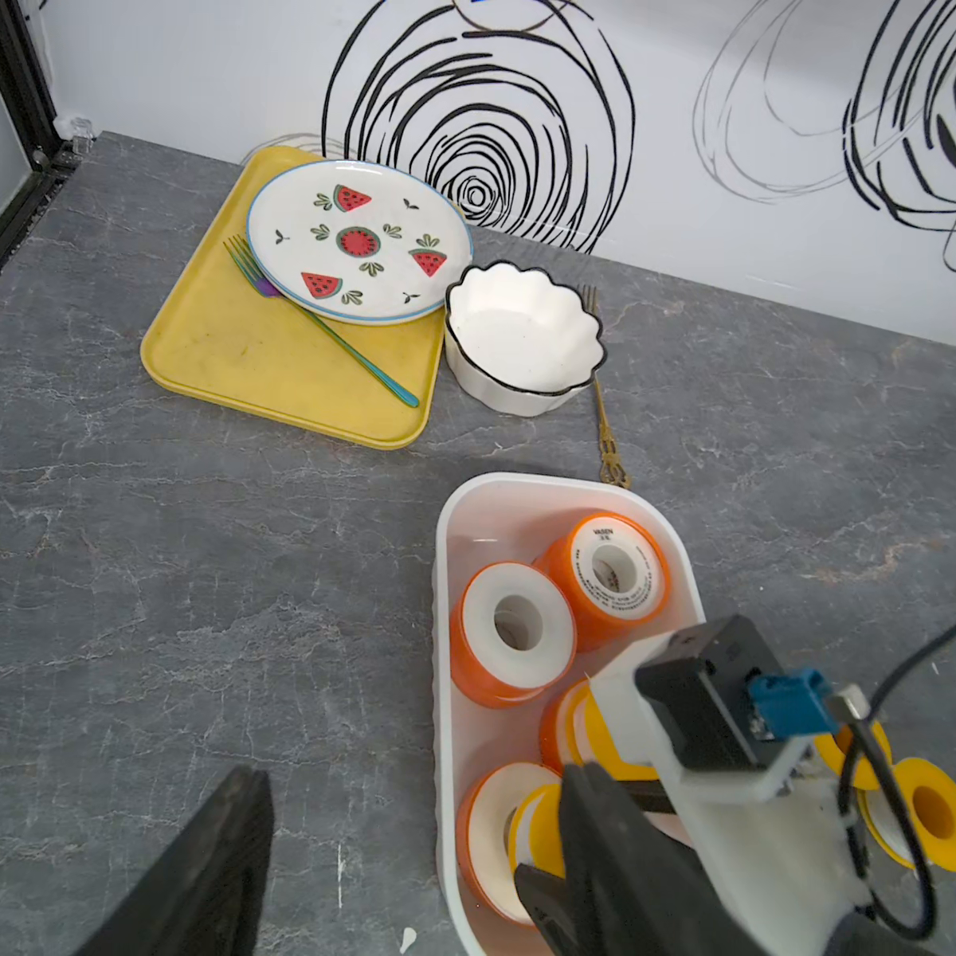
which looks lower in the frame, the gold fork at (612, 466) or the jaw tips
The jaw tips.
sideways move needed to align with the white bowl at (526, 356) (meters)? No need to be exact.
0.10 m right.
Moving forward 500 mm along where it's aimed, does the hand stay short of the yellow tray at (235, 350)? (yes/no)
No.
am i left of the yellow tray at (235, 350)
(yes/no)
No.
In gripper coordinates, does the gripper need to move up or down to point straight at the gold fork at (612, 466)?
Down.
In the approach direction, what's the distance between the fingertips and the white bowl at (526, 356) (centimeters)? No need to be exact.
41 cm.
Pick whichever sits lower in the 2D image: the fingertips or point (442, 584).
The fingertips.
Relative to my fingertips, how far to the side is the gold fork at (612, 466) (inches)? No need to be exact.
7 in right.
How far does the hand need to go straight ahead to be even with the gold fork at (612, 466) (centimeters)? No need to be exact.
34 cm.
